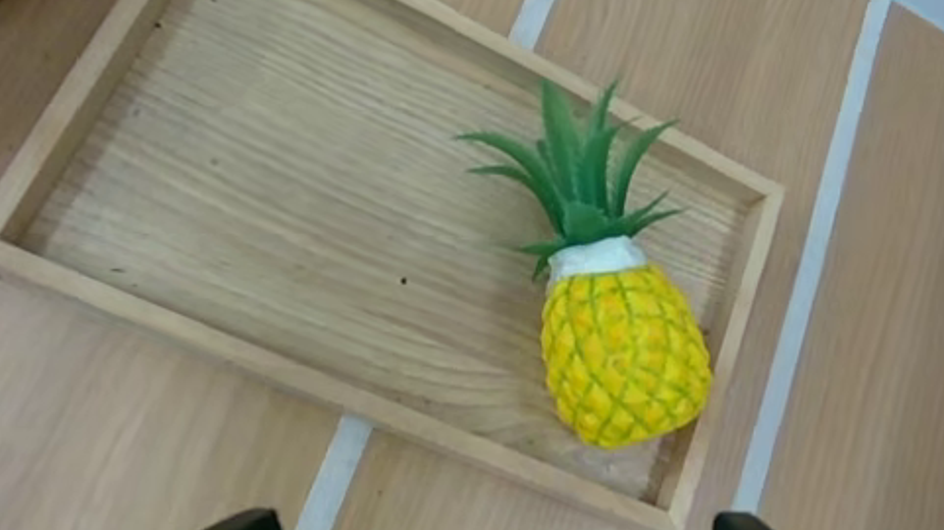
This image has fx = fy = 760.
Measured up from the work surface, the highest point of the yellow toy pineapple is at 6.8 cm.
